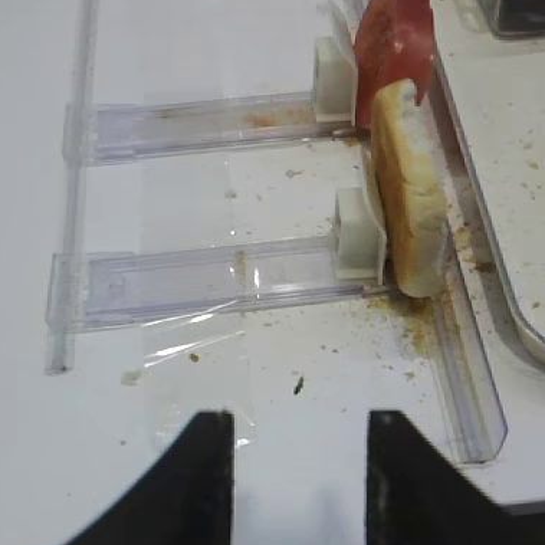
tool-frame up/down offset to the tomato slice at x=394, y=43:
up: 6.0cm
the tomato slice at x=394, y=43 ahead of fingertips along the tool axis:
25.0cm
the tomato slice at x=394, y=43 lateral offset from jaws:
right: 4.8cm
